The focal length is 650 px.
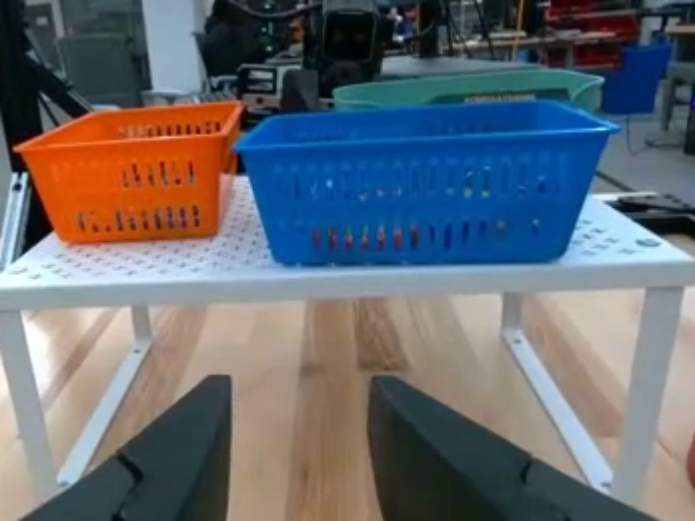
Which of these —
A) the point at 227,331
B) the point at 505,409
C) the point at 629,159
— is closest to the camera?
the point at 505,409

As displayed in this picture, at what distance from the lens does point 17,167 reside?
28.05 inches

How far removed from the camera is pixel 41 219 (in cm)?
73.6

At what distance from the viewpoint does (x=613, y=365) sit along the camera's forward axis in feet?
1.61

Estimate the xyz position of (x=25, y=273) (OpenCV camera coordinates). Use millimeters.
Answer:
(-162, 6, 305)

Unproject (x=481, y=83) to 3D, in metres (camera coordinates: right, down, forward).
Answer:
(0.089, -0.122, 0.475)

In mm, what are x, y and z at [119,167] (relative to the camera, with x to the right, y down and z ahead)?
(-118, -48, 324)

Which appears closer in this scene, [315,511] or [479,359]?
[315,511]

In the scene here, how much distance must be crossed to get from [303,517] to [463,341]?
23.4 centimetres

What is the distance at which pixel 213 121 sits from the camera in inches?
18.14

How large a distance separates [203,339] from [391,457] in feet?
1.53

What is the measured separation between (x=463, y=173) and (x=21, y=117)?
60.1cm

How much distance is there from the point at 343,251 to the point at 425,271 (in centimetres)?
3.7

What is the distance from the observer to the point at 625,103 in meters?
6.12

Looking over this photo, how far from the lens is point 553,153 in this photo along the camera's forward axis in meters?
0.28

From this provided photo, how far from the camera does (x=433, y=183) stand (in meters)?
0.28

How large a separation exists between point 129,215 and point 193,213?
3.5 centimetres

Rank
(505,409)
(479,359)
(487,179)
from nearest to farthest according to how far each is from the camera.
1. (487,179)
2. (505,409)
3. (479,359)

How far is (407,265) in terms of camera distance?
302 millimetres

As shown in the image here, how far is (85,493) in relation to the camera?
0.06 m

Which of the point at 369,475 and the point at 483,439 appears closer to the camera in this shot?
the point at 483,439

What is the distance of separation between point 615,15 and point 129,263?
227.68 inches

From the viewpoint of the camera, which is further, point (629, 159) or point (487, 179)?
point (629, 159)
